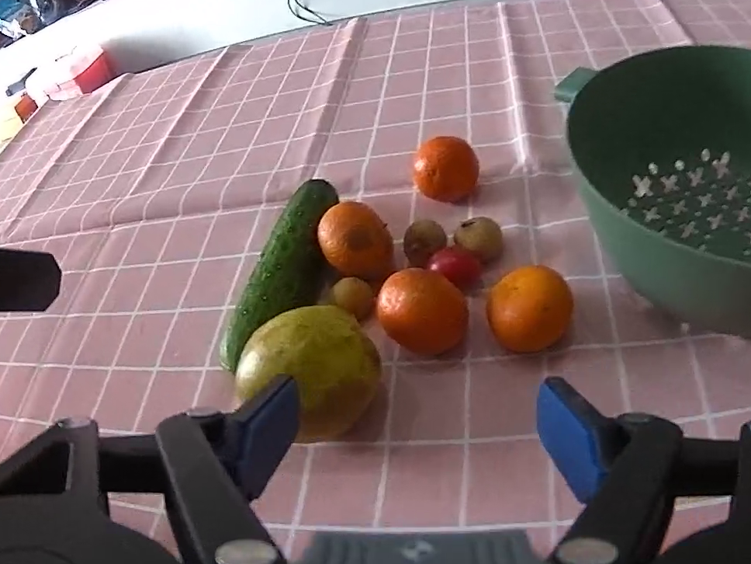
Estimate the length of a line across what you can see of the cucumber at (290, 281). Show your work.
Actual size ≈ 4.0 cm
Edges: (256, 265), (319, 295)
Size in the image = √((319 - 256)² + (295 - 265)²) = 70 px
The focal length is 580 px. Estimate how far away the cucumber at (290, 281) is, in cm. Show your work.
Distance = focal length · actual size / size in the image = 580 · 4.0 / 70 = 33.1 cm
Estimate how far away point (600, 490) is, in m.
0.071
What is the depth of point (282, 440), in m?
0.115
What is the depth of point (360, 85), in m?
0.534
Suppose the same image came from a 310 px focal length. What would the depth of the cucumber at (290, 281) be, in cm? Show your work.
Distance = focal length · actual size / size in the image = 310 · 4.0 / 70 = 17.7 cm
